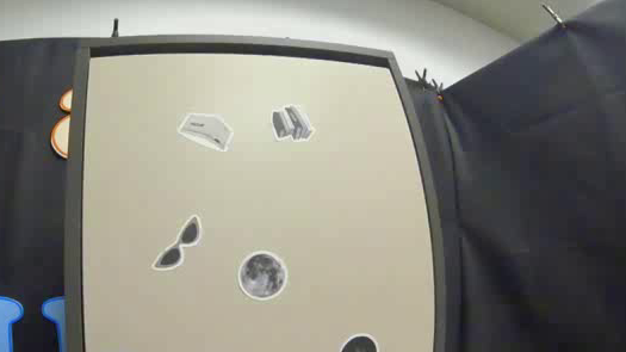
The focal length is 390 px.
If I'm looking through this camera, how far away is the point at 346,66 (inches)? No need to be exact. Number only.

15

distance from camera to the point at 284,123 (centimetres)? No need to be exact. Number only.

32

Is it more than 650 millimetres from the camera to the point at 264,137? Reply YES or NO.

NO.

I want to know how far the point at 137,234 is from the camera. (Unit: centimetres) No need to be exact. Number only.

24

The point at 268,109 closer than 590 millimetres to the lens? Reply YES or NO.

YES.

